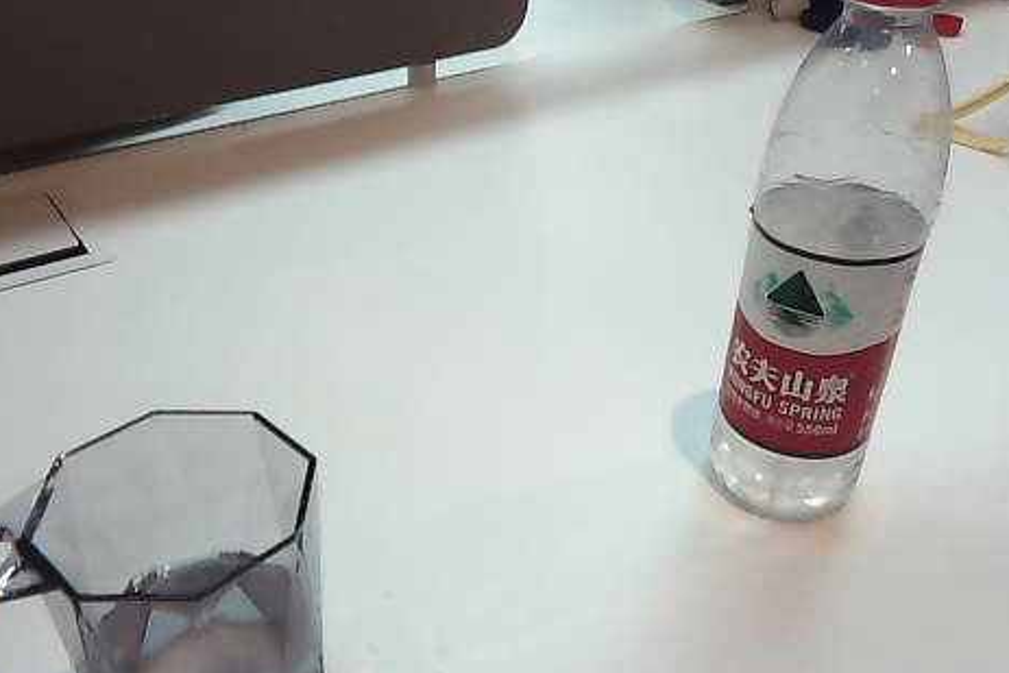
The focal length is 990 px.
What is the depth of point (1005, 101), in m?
0.835
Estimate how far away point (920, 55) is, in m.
0.330
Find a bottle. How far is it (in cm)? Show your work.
Pixel: (855, 160)
Edge pixels: (754, 199), (923, 245)
Span in pixels = sqrt((923 - 754)^2 + (245 - 199)^2) = 175 px
Physical span ≈ 6.1 cm
Distance from the camera = focal length * physical span / span in pixels = 990 * 6.1 / 175 = 34.5 cm
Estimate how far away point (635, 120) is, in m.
0.794
